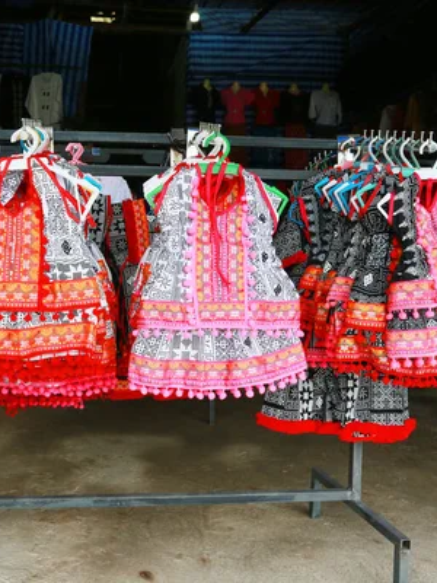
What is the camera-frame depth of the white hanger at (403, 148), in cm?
265.2
